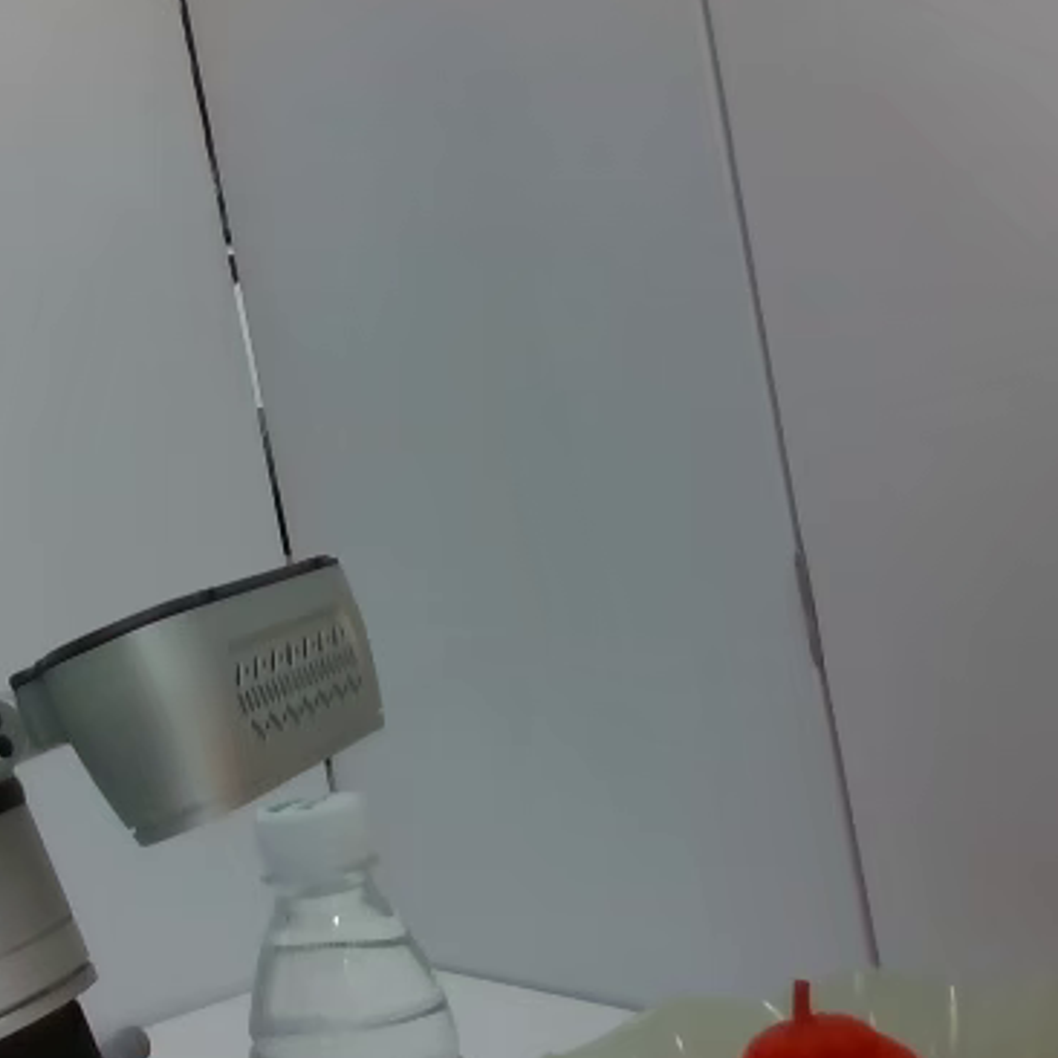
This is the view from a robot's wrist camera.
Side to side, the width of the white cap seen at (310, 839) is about 3.0 cm.
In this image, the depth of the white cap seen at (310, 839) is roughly 47.8 cm.
